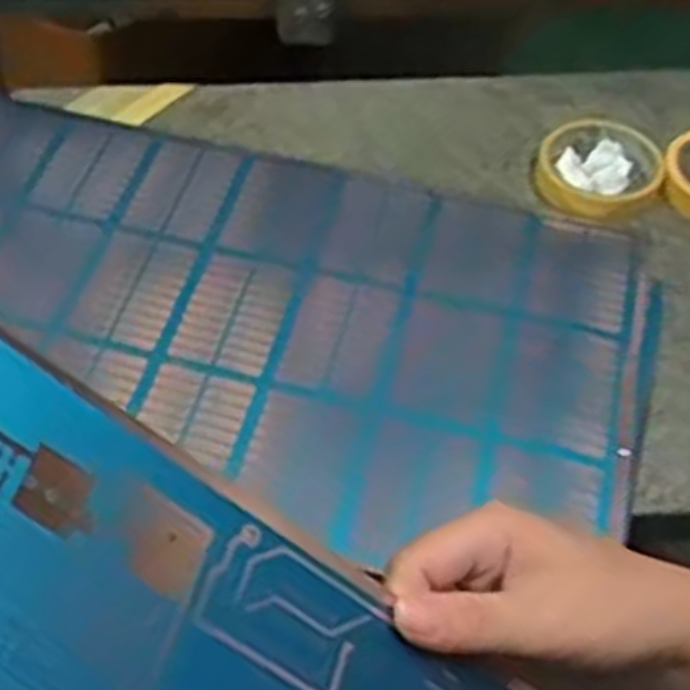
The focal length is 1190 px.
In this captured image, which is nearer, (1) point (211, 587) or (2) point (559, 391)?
(1) point (211, 587)

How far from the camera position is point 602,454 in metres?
0.74

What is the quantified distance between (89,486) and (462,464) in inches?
16.42

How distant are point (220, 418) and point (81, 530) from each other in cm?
41.1

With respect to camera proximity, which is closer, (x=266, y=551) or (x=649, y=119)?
(x=266, y=551)

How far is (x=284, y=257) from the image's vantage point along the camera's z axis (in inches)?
31.86

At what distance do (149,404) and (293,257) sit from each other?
0.486 ft

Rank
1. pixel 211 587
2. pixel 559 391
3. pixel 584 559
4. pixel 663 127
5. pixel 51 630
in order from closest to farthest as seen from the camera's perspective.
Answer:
pixel 51 630
pixel 211 587
pixel 584 559
pixel 559 391
pixel 663 127

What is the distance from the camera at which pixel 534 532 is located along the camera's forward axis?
43.1cm

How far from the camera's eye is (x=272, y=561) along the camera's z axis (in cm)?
37.7

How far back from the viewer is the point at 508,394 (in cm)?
75.0

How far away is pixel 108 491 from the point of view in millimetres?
347

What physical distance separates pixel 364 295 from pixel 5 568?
1.627 feet

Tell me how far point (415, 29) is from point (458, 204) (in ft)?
0.66

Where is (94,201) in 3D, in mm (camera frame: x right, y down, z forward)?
(-176, -101, 824)

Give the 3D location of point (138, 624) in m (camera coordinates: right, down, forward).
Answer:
(-0.060, 0.081, 0.342)

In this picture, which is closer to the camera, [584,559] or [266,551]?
[266,551]

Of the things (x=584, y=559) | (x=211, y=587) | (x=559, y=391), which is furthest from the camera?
(x=559, y=391)

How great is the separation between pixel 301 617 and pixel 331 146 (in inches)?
22.00

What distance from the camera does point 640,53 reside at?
41.07 inches

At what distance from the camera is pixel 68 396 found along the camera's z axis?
1.138 feet

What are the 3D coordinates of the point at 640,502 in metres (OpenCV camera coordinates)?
(0.174, 0.093, 0.720)

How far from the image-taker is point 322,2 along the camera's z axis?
887 mm
